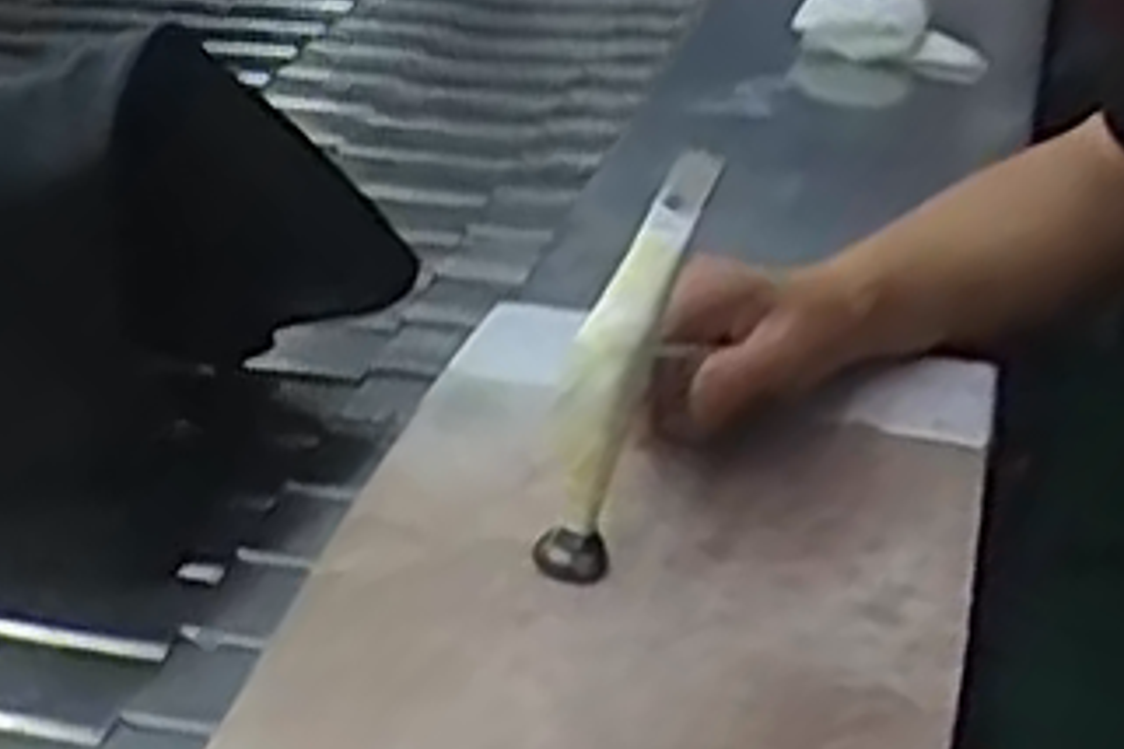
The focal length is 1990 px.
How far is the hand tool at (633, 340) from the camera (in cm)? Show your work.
Edge pixels: (686, 149), (558, 581)
Actual size across the line of sight ~ 17.2 cm
Size in the image = sqrt((686 - 558)**2 + (581 - 149)**2) = 451 px
Distance from the camera = focal length * actual size / size in the image = 1990 * 17.2 / 451 = 75.9 cm
